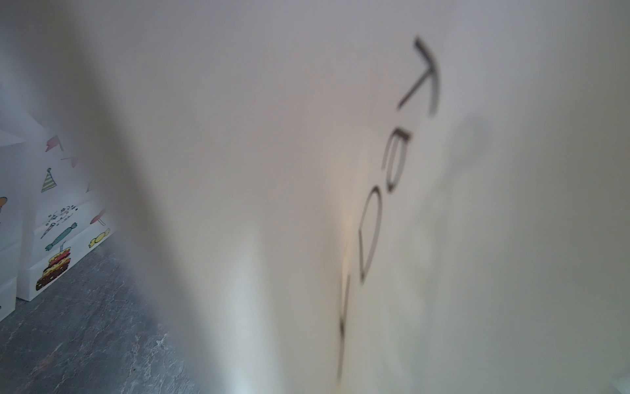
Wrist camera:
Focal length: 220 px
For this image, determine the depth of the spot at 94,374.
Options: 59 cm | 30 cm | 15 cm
30 cm
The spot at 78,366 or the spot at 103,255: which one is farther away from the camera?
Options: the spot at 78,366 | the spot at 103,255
the spot at 103,255
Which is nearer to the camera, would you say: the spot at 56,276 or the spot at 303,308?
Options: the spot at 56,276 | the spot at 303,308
the spot at 303,308
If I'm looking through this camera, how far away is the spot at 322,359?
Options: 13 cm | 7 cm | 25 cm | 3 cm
7 cm
